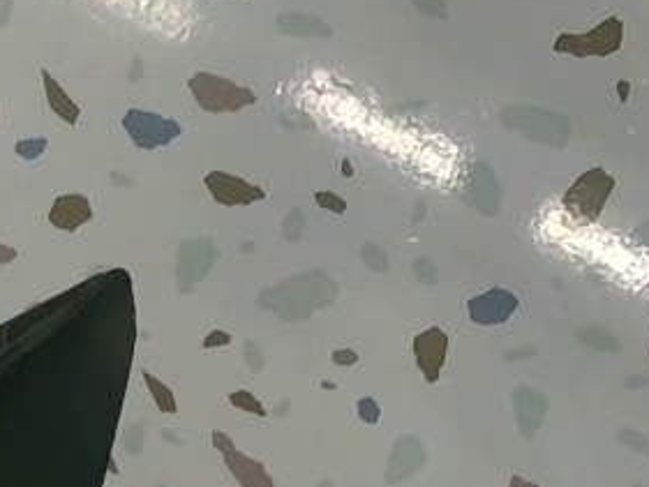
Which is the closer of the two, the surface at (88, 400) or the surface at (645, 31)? surface at (88, 400)
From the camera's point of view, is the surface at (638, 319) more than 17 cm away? Yep.
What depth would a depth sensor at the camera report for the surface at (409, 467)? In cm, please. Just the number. 31.3
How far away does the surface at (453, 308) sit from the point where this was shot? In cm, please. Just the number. 28.8
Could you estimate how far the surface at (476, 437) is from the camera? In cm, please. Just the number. 30.3
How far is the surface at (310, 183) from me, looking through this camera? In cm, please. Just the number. 28.4
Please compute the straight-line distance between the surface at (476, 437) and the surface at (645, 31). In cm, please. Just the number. 14.2
